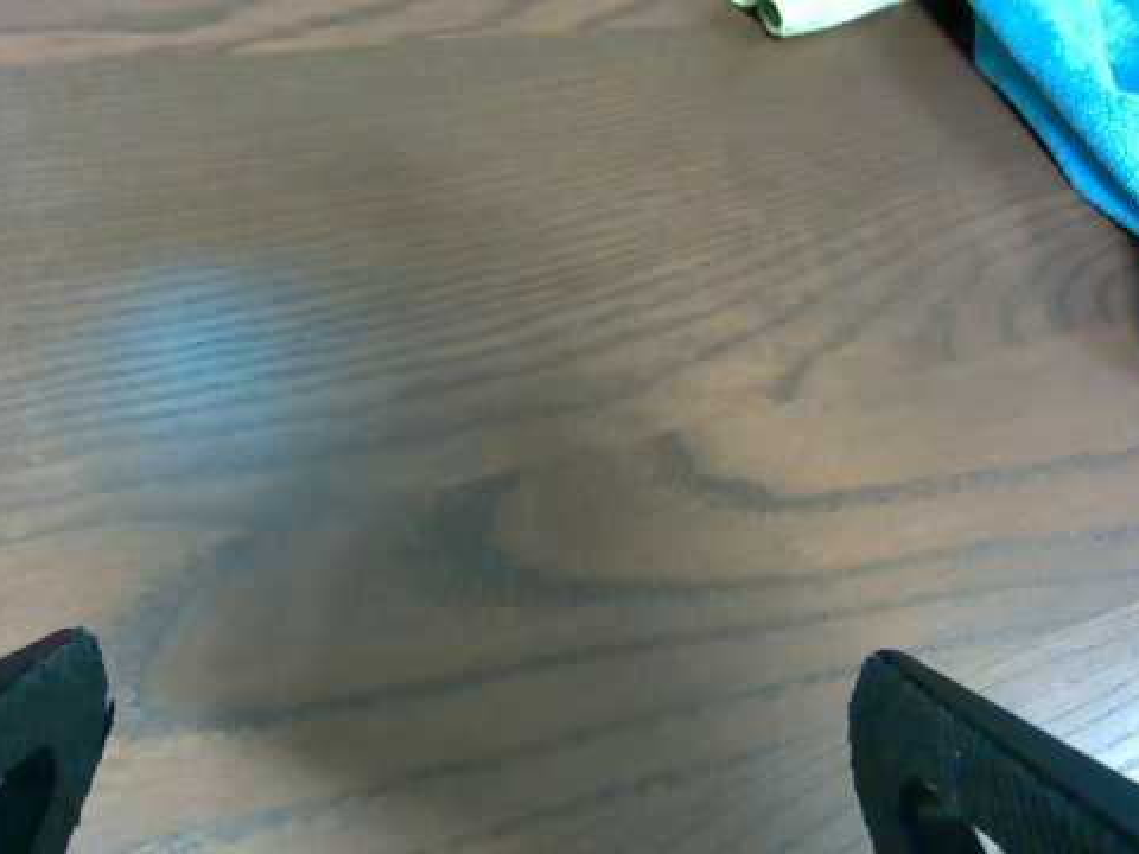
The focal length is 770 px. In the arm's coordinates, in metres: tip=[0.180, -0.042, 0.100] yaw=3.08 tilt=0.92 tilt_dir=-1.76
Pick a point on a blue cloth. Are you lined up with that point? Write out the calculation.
Blue cloth: pixel (1111, 69)
Spot straight below the gripper: (403, 763)
Gap right in the picture ~ 0.288 m
Gap up in the picture ~ 0.275 m
Picture right, in the arm's axes = (cos(yaw), sin(yaw)) = (cos(3.08), sin(3.08)) = (-0.998, 0.062)
Picture up, in the arm's axes = (-sin(yaw), cos(yaw)) = (-0.062, -0.998)
Move = gap right * picture right + gap up * picture up = 0.288 * (-0.998, 0.062) + 0.275 * (-0.062, -0.998) = (-0.304, -0.257) m
New position = tip + move = (0.180, -0.042) + (-0.304, -0.257) = (-0.124, -0.299) m
Distance to move = sqrt((-0.304)**2 + (-0.257)**2) = 0.398 m
Lined up (within 0.02 m)? 0.398 >= 0.02, so no
